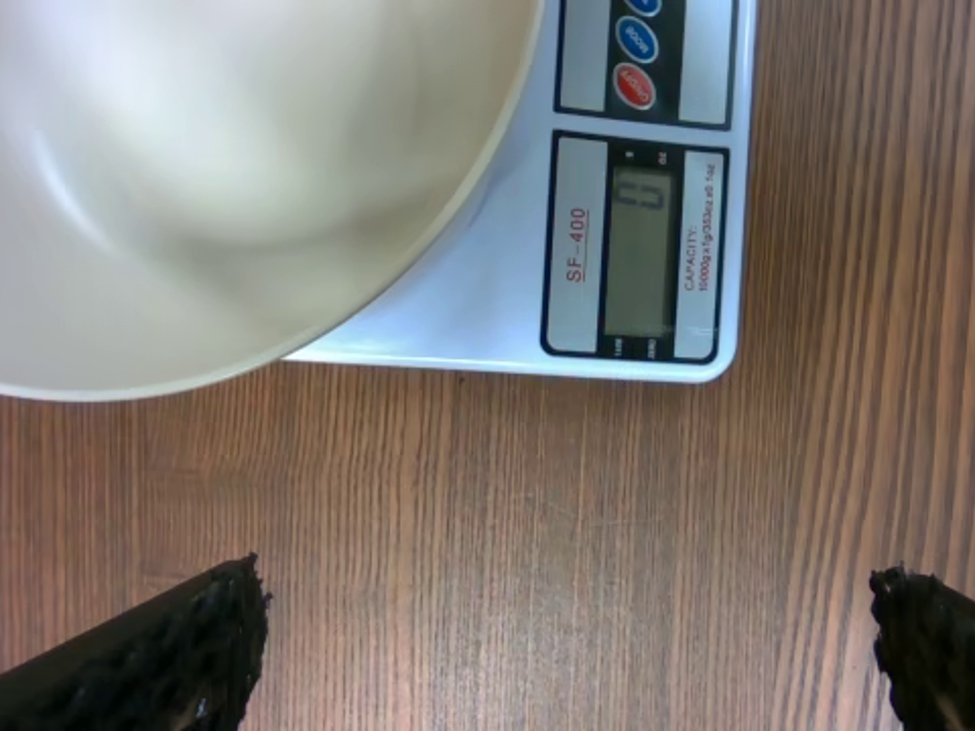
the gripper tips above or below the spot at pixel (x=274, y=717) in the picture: Above
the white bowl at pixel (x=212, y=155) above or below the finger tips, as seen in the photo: Above
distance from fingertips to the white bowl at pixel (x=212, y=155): 16.0 centimetres
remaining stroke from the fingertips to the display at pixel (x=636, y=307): 12.0 centimetres
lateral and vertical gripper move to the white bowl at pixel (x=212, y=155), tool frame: Left by 10.2 centimetres / up by 4.6 centimetres
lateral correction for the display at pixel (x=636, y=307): Right
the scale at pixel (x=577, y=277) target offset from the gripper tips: Left by 0.2 centimetres / up by 0.9 centimetres / forward by 12.2 centimetres
